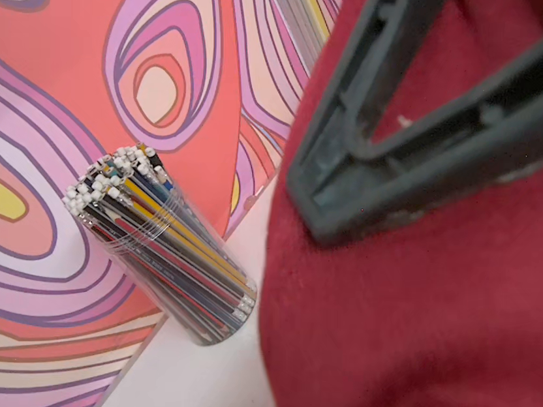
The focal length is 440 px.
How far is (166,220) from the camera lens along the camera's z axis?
402mm

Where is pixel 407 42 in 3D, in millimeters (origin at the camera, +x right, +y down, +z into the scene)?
(23, -25, 70)

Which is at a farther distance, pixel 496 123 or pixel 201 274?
pixel 201 274

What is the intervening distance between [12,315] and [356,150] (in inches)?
19.61

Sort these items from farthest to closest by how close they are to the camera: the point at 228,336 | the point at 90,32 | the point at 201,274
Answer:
the point at 90,32, the point at 228,336, the point at 201,274

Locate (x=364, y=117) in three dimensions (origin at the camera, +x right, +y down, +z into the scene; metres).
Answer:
(0.016, -0.013, 0.070)

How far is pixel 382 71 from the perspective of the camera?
69 mm

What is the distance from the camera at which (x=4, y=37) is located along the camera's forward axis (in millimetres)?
462

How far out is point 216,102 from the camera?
624 millimetres

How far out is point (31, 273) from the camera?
48.7 cm

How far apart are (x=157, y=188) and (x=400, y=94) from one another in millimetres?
342

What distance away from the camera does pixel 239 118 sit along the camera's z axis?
65.0cm

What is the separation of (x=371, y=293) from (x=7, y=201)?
48.3cm

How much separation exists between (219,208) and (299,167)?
56.2 centimetres

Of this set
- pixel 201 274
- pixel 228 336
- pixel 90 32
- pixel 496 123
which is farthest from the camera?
pixel 90 32

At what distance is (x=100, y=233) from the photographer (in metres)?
0.39

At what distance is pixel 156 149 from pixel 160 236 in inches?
7.70

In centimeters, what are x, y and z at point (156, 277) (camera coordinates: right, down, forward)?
(-9.9, 6.2, 42.3)

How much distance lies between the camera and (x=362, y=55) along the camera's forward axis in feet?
0.23

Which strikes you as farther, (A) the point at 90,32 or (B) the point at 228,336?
(A) the point at 90,32

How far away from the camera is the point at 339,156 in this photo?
0.229 ft

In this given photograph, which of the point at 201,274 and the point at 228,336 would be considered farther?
the point at 228,336

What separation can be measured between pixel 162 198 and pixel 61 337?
214mm
